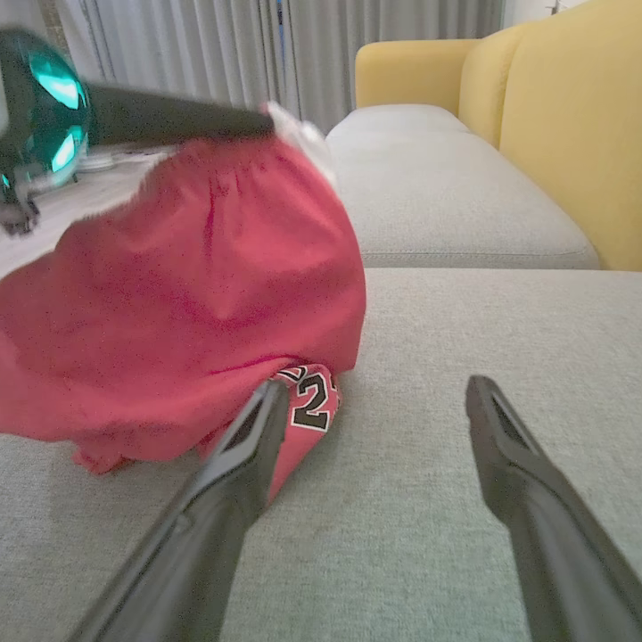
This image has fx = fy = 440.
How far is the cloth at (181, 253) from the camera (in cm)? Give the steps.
Physical size ~ 14.3 cm
Edges: (155, 461), (197, 138)
Size in pixels = sqrt((197 - 155)**2 + (461 - 138)**2) = 326 px
Depth = focal length * physical size / size in pixels = 440 * 14.3 / 326 = 19.3 cm
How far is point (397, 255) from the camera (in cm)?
60.0
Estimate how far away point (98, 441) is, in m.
0.188
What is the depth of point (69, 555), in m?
0.181
